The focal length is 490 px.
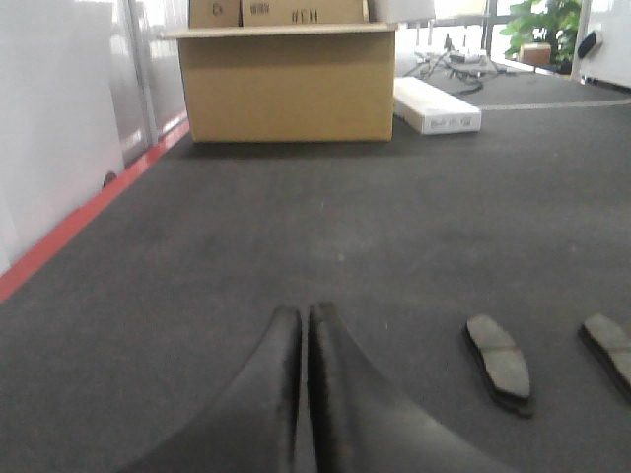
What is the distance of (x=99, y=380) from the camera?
40.9 cm

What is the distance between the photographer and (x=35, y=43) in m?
0.717

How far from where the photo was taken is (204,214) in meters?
0.733

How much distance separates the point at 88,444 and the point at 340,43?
2.817 feet

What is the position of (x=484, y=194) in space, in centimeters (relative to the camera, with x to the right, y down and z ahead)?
(28.1, -3.3, 76.2)

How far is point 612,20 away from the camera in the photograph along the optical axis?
1.553m

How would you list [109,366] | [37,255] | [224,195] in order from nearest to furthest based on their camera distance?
[109,366] < [37,255] < [224,195]

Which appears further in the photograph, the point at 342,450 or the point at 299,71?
the point at 299,71

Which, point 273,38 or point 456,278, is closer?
point 456,278

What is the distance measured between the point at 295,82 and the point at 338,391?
100.4 cm

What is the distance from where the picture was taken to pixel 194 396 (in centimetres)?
38.8

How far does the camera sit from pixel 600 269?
541 mm

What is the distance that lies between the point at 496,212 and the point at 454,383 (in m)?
0.367

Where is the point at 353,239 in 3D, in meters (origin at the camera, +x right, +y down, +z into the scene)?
(0.064, 0.032, 0.631)

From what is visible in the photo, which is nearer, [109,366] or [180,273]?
[109,366]

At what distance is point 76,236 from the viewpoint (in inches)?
26.46

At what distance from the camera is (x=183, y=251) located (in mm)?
619

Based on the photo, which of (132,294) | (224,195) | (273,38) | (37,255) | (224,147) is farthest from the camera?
(224,147)

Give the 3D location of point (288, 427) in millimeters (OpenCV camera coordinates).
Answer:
(-2, 33, 75)

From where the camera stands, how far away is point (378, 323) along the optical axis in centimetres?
46.6

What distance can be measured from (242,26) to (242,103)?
0.626ft

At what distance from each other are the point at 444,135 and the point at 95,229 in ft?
2.502

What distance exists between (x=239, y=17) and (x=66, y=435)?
956mm
